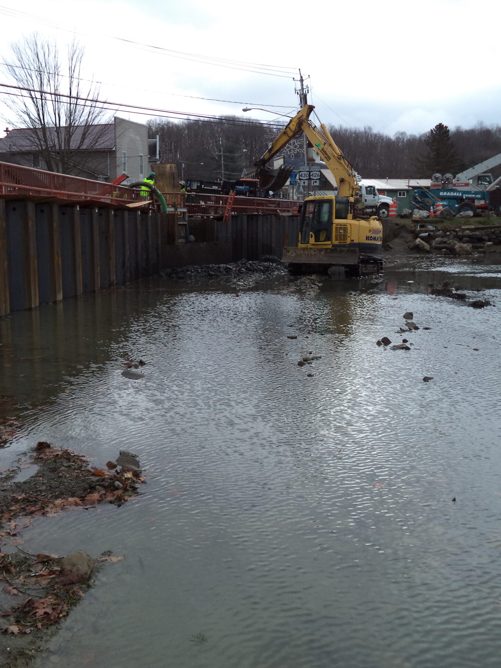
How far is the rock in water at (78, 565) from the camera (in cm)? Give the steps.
Endpoints: (59, 565), (94, 565)
Real size ~ 21.1 cm
Size in the image = 94 - 59 = 35 px
Focal length ~ 670 px
Depth = focal length * real size / size in the image = 670 * 21.1 / 35 = 403.9 cm
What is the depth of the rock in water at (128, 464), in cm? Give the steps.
Endpoints: (116, 463), (140, 463)
Real size ~ 21.4 cm
Size in the image = 140 - 116 = 24 px
Depth = focal length * real size / size in the image = 670 * 21.4 / 24 = 597.4 cm
